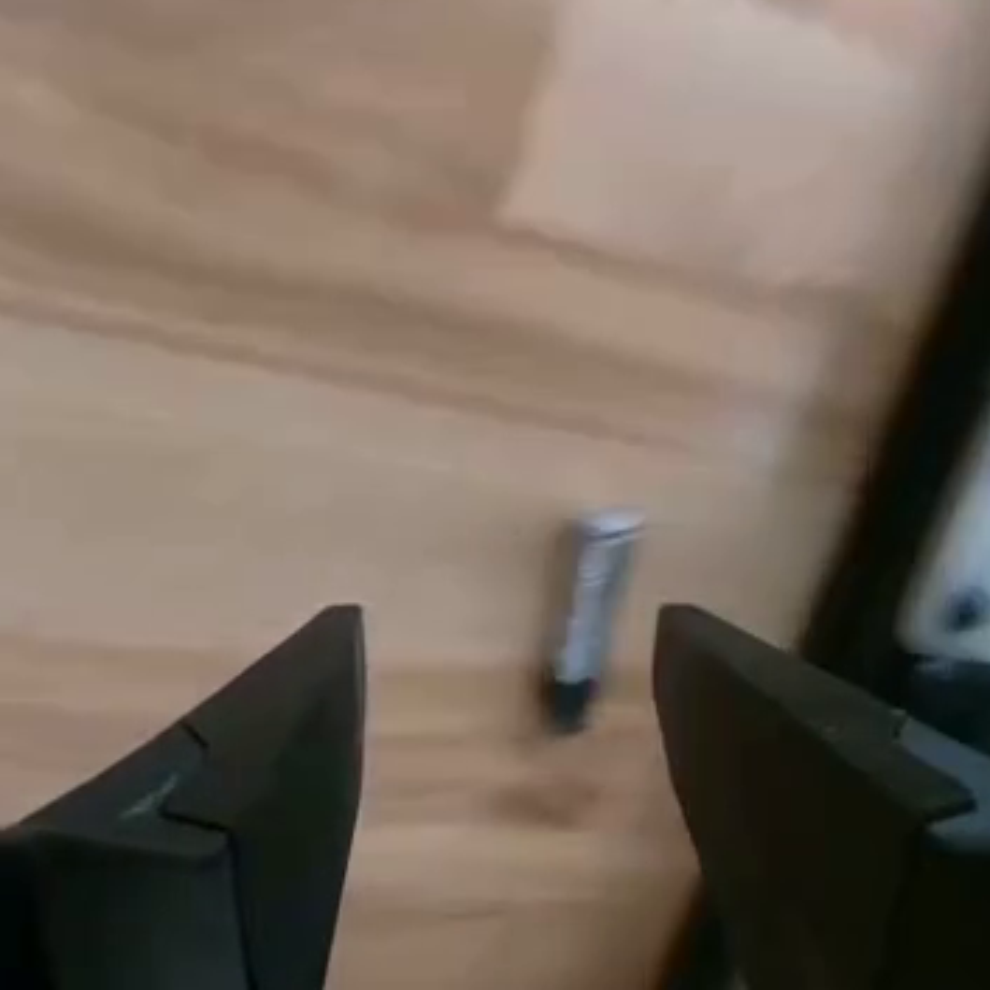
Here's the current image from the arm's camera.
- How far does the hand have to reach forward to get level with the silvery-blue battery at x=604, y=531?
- About 2.5 inches
